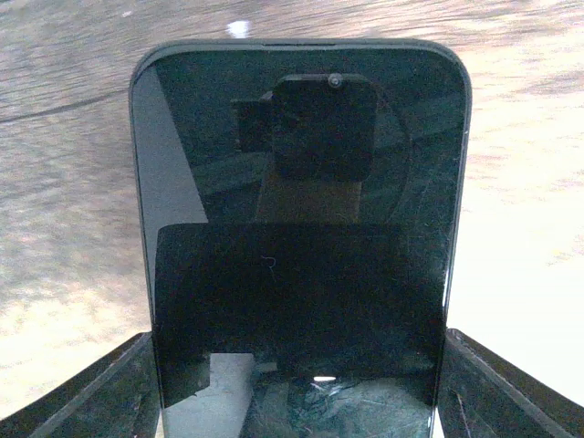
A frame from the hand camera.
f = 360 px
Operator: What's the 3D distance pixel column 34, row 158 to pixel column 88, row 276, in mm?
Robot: roughly 40 mm
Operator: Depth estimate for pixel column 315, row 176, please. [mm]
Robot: roughly 76 mm
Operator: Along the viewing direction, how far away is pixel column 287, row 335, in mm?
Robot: roughly 83 mm
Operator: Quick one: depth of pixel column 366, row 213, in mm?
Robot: roughly 78 mm
